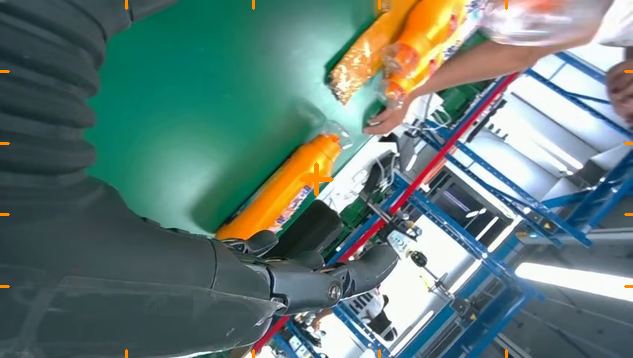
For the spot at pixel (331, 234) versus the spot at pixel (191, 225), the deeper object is the spot at pixel (331, 234).
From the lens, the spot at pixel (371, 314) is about 3377 millimetres away.
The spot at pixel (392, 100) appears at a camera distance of 618 millimetres.
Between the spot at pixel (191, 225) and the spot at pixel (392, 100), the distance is 426 millimetres.
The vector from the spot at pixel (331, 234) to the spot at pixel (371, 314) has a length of 2775 millimetres.
